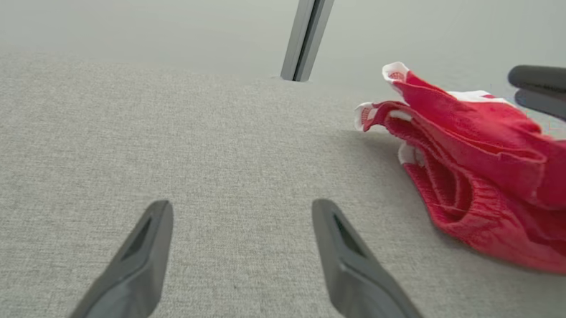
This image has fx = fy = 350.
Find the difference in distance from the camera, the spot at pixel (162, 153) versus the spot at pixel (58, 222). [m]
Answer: 0.066 meters
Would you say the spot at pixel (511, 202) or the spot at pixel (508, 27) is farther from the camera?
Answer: the spot at pixel (508, 27)
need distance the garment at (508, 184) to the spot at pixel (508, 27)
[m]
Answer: 0.738 meters
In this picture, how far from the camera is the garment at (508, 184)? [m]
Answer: 0.212 meters
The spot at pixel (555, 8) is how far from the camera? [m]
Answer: 0.778 meters
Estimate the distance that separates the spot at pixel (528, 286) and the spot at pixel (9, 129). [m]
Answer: 0.350 meters
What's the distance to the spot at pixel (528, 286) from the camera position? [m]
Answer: 0.224 meters
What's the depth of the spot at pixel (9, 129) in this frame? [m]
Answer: 0.226 meters
